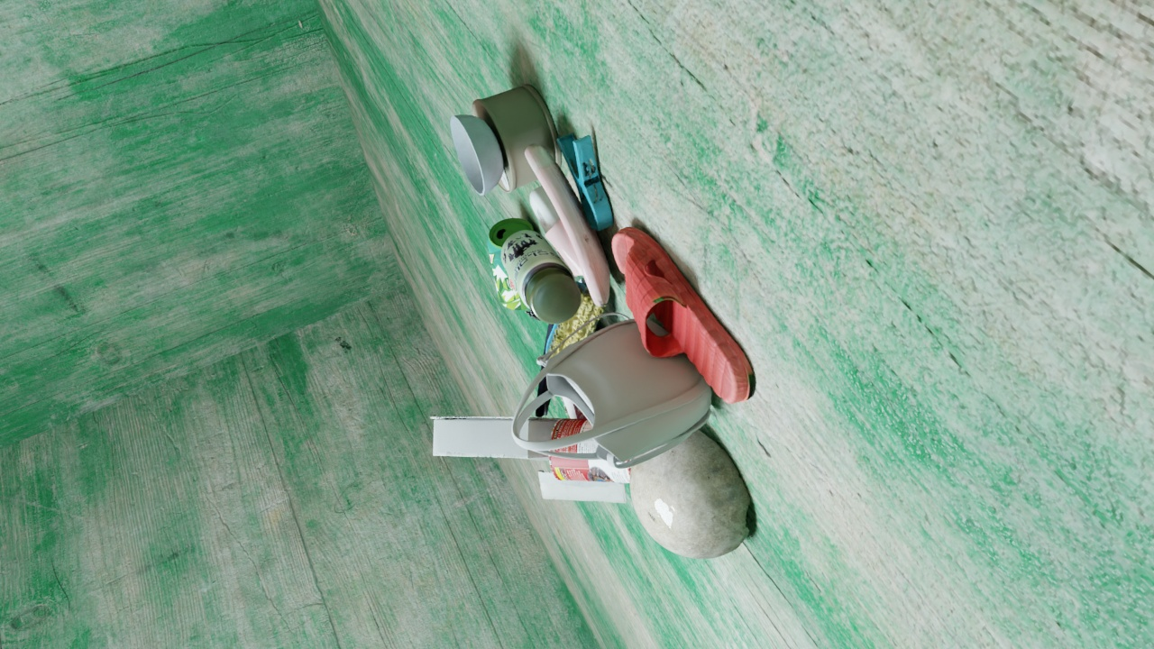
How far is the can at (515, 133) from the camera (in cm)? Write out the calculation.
Edges: (502, 91), (534, 180)
Physical size ≈ 12.6 cm
Size in the image = √((534 − 502)² + (180 − 91)²) = 95 px
Focal length ≈ 830 px
Distance = focal length × physical size ÷ size in the image = 830 × 12.6 ÷ 95 = 110.1 cm
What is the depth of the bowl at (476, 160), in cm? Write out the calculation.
Edges: (457, 114), (488, 193)
Physical size ≈ 10.8 cm
Size in the image = √((488 − 457)² + (193 − 114)²) = 85 px
Distance = focal length × physical size ÷ size in the image = 830 × 10.8 ÷ 85 = 105.5 cm
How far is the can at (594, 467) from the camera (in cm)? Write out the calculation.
Edges: (551, 469), (628, 469)
Physical size ≈ 10.6 cm
Size in the image = 628 − 551 = 77 px
Distance = focal length × physical size ÷ size in the image = 830 × 10.6 ÷ 77 = 114.3 cm
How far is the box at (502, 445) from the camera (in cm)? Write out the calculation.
Edges: (432, 453), (606, 463)
Physical size ≈ 27.3 cm
Size in the image = √((606 − 432)² + (463 − 453)²) = 174 px
Distance = focal length × physical size ÷ size in the image = 830 × 27.3 ÷ 174 = 130.2 cm
